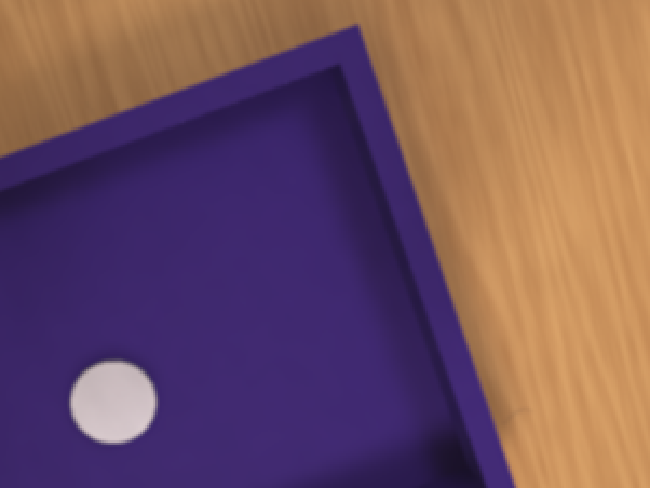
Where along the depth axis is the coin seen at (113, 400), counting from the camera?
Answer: 205 millimeters
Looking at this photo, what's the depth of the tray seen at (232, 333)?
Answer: 209 millimeters
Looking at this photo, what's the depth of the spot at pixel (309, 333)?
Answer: 212 millimeters
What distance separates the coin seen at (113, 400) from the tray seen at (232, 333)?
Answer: 30 millimeters
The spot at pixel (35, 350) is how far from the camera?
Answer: 203 millimeters
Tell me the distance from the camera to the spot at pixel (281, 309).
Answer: 210 millimeters
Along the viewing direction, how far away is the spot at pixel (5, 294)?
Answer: 201 millimeters
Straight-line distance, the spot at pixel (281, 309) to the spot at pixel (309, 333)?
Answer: 8 millimeters
